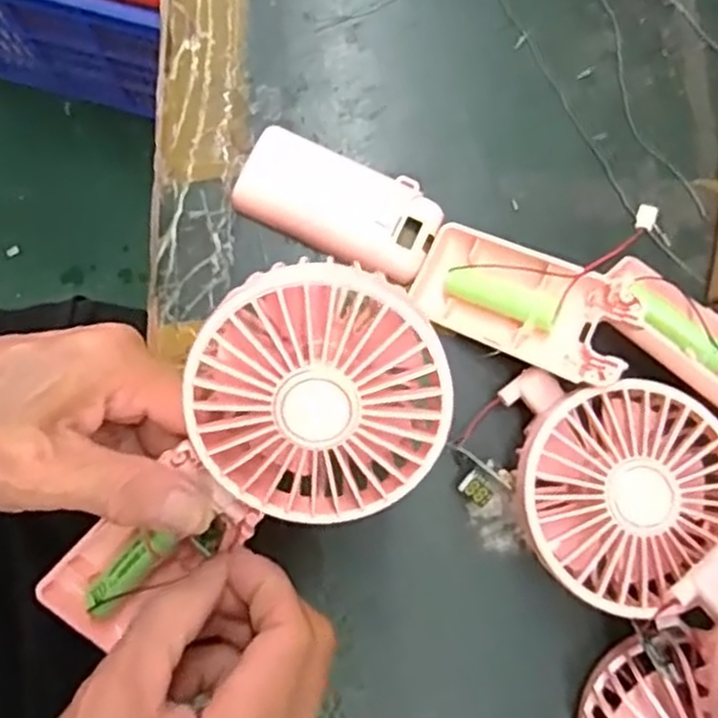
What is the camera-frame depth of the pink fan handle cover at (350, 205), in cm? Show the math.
Edges: (242, 165), (431, 242)
Actual size across the line of sight ≈ 9.4 cm
Size in pixels = √((431 − 242)² + (242 − 165)²) = 204 px
Focal length ≈ 750 px
Distance from the camera = focal length × actual size / size in pixels = 750 × 9.4 / 204 = 34.6 cm
